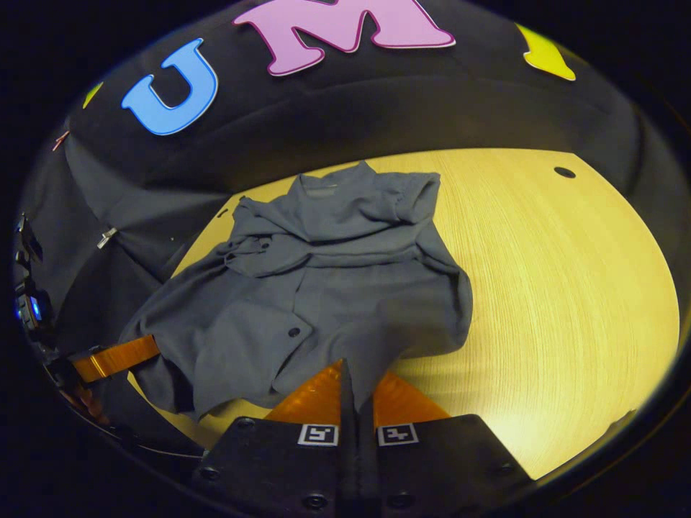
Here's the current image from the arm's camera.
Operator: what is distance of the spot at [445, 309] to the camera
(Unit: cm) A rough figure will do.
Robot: 24
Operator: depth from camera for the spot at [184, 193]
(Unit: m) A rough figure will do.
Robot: 0.68
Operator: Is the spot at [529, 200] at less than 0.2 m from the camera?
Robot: No.
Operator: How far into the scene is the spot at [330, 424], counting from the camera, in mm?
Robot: 72
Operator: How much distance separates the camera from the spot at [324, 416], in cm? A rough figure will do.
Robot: 8
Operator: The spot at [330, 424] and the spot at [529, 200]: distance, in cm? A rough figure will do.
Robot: 47
